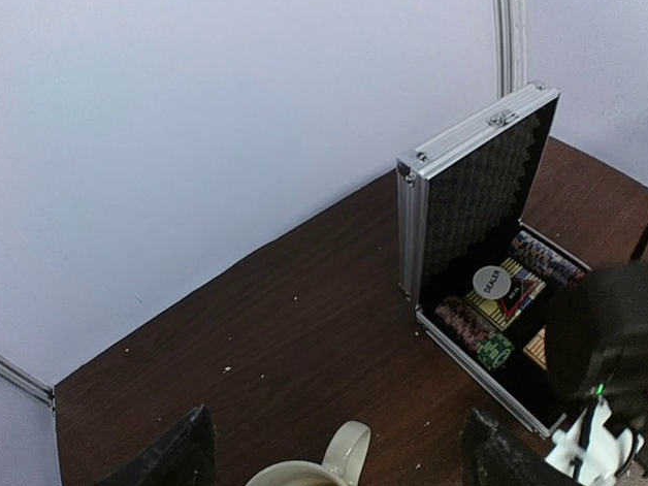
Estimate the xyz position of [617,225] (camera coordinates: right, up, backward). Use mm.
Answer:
(458, 31, -408)

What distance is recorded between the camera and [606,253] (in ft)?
1.265

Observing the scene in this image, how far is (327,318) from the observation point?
0.453m

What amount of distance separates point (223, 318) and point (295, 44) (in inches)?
16.36

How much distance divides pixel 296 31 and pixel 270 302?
1.295ft

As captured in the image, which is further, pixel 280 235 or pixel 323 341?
pixel 280 235

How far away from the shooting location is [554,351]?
150mm

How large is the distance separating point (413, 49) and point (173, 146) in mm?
431

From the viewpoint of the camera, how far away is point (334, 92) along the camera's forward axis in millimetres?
516

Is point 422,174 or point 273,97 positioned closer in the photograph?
point 422,174

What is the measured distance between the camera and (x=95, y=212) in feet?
1.371

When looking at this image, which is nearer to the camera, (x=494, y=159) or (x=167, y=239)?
(x=494, y=159)

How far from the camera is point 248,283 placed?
0.538m

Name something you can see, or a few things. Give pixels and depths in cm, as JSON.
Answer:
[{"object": "white dealer button", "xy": [492, 282], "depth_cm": 37.4}, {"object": "card box", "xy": [511, 299], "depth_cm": 36.1}]

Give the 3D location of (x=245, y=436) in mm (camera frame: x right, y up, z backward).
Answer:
(-96, -230, -363)

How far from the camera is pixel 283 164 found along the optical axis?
1.777 ft

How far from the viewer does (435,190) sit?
27.0cm

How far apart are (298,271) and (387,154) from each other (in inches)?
11.35
